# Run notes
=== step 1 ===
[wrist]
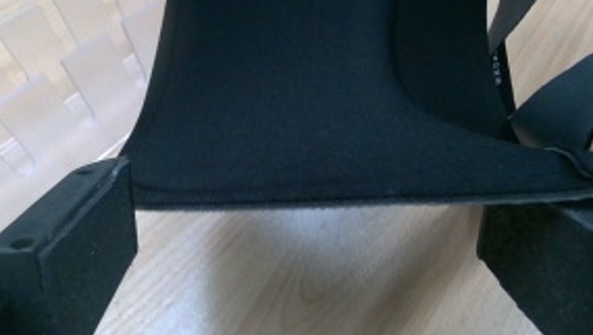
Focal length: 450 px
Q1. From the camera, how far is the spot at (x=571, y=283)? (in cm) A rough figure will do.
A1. 8

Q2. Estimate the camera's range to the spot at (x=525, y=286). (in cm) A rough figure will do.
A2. 9

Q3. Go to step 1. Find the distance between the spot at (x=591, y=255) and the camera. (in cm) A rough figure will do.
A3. 8

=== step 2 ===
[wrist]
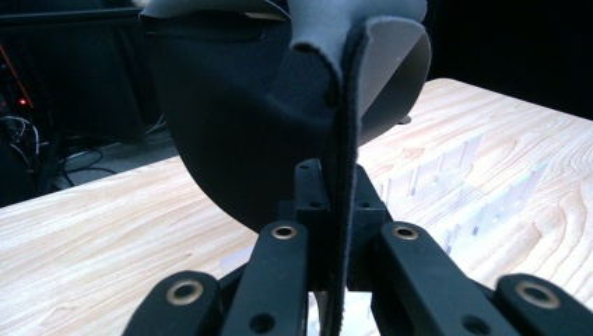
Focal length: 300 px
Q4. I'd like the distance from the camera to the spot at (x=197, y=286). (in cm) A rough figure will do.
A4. 6

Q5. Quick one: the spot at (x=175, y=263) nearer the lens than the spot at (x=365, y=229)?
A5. no

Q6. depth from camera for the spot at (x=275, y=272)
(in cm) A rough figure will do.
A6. 6

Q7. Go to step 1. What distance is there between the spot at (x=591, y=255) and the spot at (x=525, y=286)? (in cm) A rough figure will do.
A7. 2

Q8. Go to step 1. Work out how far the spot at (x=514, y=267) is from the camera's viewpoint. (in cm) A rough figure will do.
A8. 10

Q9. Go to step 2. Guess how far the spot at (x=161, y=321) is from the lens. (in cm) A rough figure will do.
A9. 5

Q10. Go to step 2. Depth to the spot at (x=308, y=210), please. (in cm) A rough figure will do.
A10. 8

